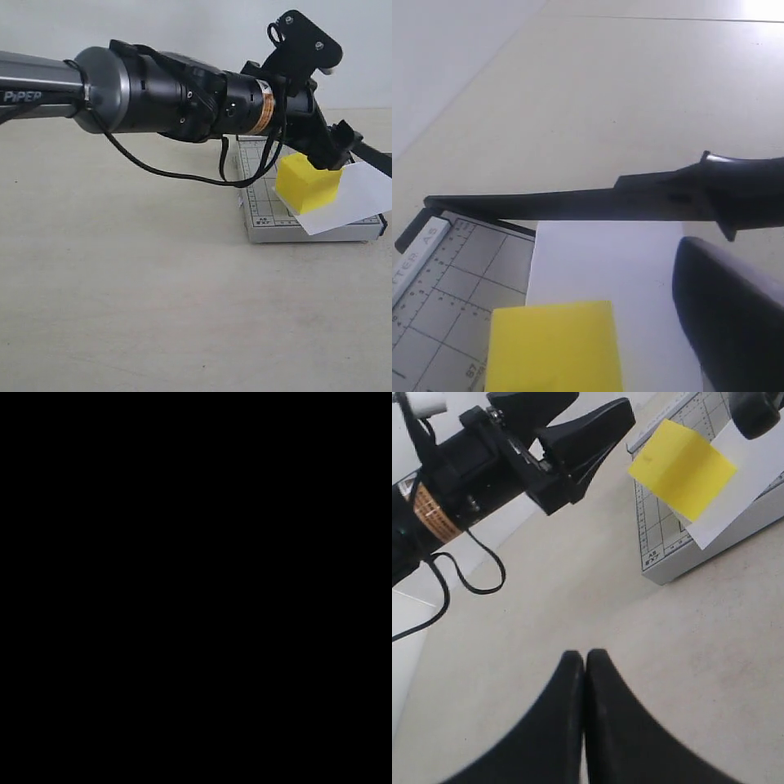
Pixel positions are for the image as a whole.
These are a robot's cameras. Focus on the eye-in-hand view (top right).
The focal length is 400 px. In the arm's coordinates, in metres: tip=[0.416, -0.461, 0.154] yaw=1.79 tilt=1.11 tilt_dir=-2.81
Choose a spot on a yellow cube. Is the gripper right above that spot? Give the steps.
Yellow cube: pixel (553, 347)
Going straight down, the gripper lands at: (574, 374)
Offset right in the image ≈ -0.008 m
Offset up in the image ≈ 0.013 m
Image right, in the arm's axes = (cos(yaw), sin(yaw)) = (cos(1.79), sin(1.79)) = (-0.217, 0.976)
Image up, in the arm's axes = (-sin(yaw), cos(yaw)) = (-0.976, -0.217)
Move = offset right × image right + offset up × image up = -0.008 × (-0.217, 0.976) + 0.013 × (-0.976, -0.217) = (-0.011, -0.011) m
Target = tip + move = (0.416, -0.461) + (-0.011, -0.011) = (0.405, -0.472) m
Distance to move = √((-0.011)² + (-0.011)²) = 0.016 m
Lined up (within 0.02 m)? 0.016 < 0.02, so yes
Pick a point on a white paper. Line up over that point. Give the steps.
White paper: pixel (606, 271)
Going straight down, the gripper lands at: (574, 374)
Offset right in the image ≈ 0.020 m
Offset up in the image ≈ 0.083 m
Image right, in the arm's axes = (cos(yaw), sin(yaw)) = (cos(1.79), sin(1.79)) = (-0.217, 0.976)
Image up, in the arm's axes = (-sin(yaw), cos(yaw)) = (-0.976, -0.217)
Move = offset right × image right + offset up × image up = 0.020 × (-0.217, 0.976) + 0.083 × (-0.976, -0.217) = (-0.085, 0.002) m
Target = tip + move = (0.416, -0.461) + (-0.085, 0.002) = (0.331, -0.459) m
Distance to move = √((-0.085)² + 0.002²) = 0.085 m
Lined up already (within 0.02 m)? 0.085 ≥ 0.02, so no
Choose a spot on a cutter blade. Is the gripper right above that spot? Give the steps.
Cutter blade: pixel (566, 205)
Going straight down, the gripper lands at: (574, 374)
Offset right in the image ≈ 0.001 m
Offset up in the image ≈ 0.108 m
Image right, in the arm's axes = (cos(yaw), sin(yaw)) = (cos(1.79), sin(1.79)) = (-0.217, 0.976)
Image up, in the arm's axes = (-sin(yaw), cos(yaw)) = (-0.976, -0.217)
Move = offset right × image right + offset up × image up = 0.001 × (-0.217, 0.976) + 0.108 × (-0.976, -0.217) = (-0.106, -0.022) m
Target = tip + move = (0.416, -0.461) + (-0.106, -0.022) = (0.310, -0.483) m
Distance to move = √((-0.106)² + (-0.022)²) = 0.108 m
Lined up (within 0.02 m)? 0.108 ≥ 0.02, so no
